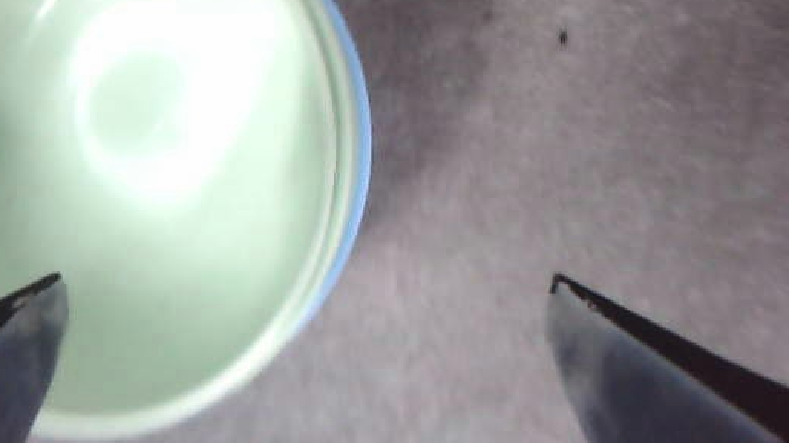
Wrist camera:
Query: How far should the hand move laterally to line up with the top green bowl near (x=86, y=115)? [m]
Result: left: 0.076 metres
Query: What's the along-axis gap between the gripper tips and the top green bowl near (x=86, y=115)? [m]
Result: 0.109 metres
Query: How much do I need to move up or down, in my own frame, to center the gripper on the top green bowl near (x=86, y=115)? [m]
Result: up: 0.001 metres
